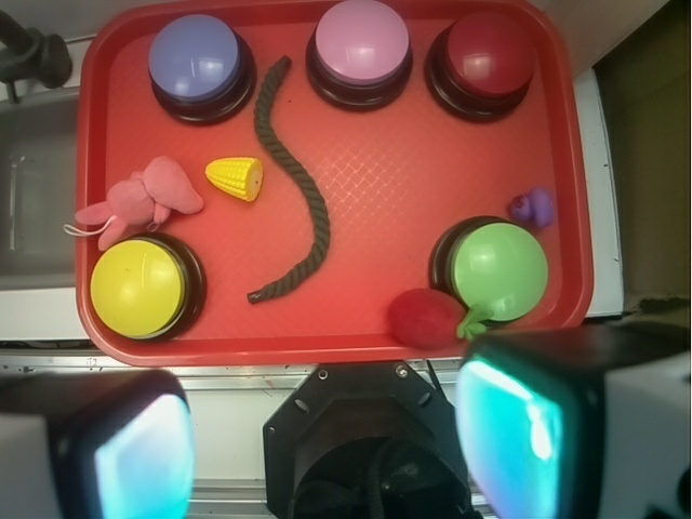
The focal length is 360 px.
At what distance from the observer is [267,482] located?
0.889 feet

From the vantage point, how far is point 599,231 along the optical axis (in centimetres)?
29.0

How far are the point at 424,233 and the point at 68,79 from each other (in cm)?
33.9

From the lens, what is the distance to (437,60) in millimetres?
273

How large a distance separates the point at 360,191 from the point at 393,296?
3.44 inches

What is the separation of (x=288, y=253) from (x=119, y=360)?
159mm

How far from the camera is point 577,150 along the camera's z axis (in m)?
0.28

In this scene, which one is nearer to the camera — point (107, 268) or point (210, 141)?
point (107, 268)

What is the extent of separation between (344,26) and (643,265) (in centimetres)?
30.9

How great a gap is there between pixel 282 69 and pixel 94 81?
15.7 cm

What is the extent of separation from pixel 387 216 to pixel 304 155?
8.3cm

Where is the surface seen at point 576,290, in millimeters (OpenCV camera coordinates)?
(198, 20, 274)

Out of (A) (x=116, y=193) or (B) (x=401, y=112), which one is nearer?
(A) (x=116, y=193)

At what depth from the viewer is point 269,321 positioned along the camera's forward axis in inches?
11.09

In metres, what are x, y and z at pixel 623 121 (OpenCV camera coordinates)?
(0.254, -0.124, 0.283)

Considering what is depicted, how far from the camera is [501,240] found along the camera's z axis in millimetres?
248

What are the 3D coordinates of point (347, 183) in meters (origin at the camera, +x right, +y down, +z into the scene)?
(0.015, -0.065, 0.286)

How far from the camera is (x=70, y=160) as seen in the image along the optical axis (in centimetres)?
29.3

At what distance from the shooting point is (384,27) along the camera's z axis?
0.839 feet

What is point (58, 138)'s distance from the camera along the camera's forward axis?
0.964 feet

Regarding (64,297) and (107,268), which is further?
(64,297)
